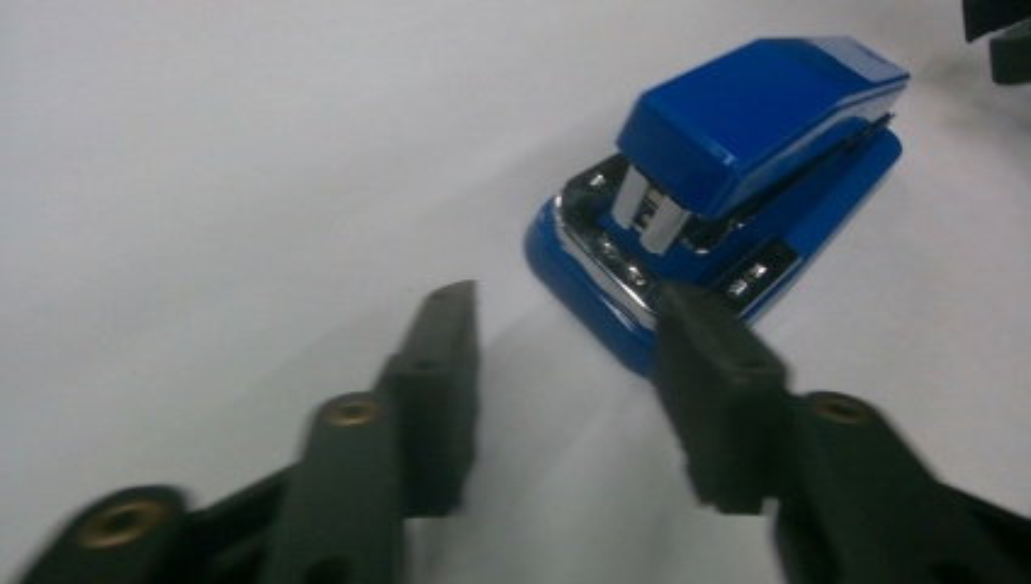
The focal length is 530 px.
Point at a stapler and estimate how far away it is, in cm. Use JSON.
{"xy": [759, 147], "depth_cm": 9.5}
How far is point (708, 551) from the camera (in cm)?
10.9
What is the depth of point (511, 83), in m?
0.181
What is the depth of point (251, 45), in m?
0.171
